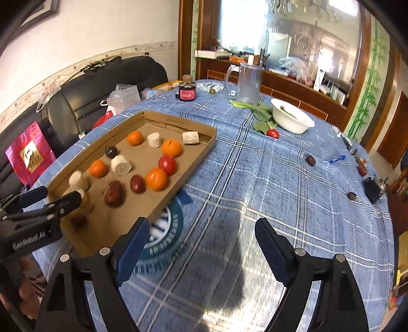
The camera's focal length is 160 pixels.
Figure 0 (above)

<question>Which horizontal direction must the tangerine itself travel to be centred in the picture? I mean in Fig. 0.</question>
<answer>Right.</answer>
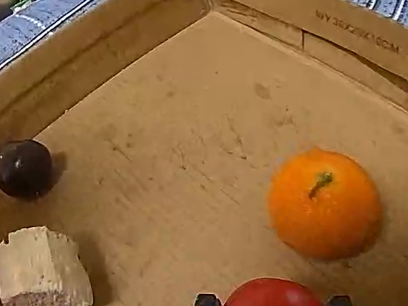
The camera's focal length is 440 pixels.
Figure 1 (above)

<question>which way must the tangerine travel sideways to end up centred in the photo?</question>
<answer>Left.</answer>
